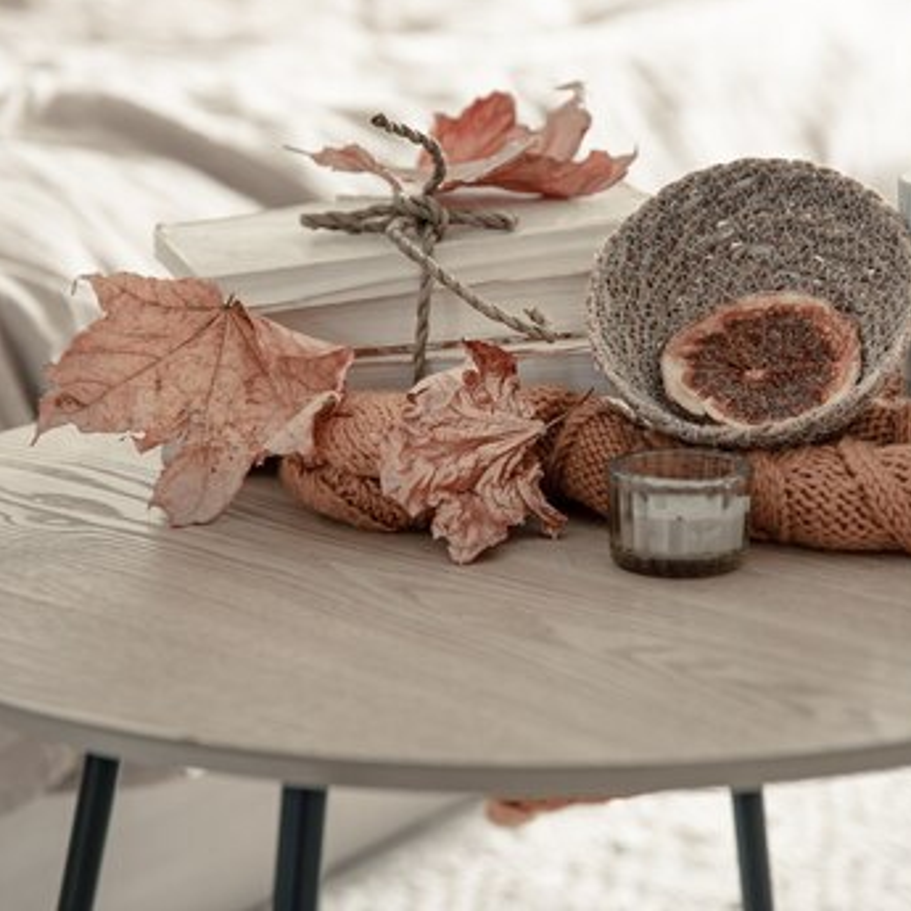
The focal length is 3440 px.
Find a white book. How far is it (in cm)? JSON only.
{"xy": [376, 265], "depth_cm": 145.0}
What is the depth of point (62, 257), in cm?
190.2
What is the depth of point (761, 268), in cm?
143.1
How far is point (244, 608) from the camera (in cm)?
128.8
